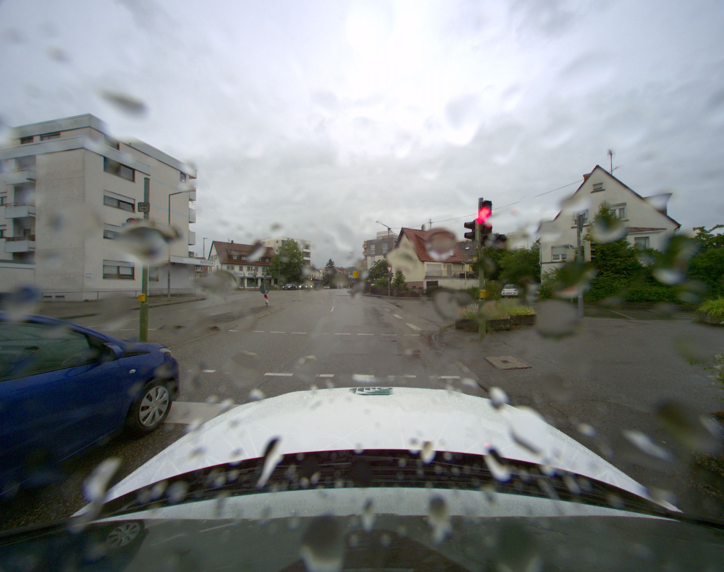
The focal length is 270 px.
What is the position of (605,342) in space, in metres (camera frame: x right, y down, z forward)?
(5.18, 1.25, 5.89)

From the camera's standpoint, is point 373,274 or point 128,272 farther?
point 373,274

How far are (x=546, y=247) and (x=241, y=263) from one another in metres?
70.2

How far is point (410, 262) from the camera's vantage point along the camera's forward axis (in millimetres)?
36263

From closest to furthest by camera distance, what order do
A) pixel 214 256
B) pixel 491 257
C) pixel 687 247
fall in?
pixel 687 247
pixel 491 257
pixel 214 256

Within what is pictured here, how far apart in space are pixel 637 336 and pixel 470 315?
3748 millimetres

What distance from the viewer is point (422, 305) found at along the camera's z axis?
1875 centimetres

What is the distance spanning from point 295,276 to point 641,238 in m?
69.1

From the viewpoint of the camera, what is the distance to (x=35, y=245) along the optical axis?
2203cm

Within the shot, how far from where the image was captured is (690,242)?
26560 mm

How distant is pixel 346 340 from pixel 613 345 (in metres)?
5.99

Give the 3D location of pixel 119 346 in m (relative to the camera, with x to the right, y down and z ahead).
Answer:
(-2.15, 0.53, 2.35)

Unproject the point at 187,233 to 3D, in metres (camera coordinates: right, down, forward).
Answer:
(-21.52, -5.98, 32.40)

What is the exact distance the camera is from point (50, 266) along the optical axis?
71.4ft

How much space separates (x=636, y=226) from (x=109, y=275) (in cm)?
4252

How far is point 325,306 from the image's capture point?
17.9 m

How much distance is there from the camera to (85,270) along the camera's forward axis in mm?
21223

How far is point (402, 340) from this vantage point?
732cm

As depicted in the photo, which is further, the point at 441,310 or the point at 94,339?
the point at 441,310

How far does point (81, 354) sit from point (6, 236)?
3550 centimetres

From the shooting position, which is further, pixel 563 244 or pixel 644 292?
pixel 563 244

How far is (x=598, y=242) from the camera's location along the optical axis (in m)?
20.0

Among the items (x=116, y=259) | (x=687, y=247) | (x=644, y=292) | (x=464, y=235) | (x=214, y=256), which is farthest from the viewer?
(x=214, y=256)
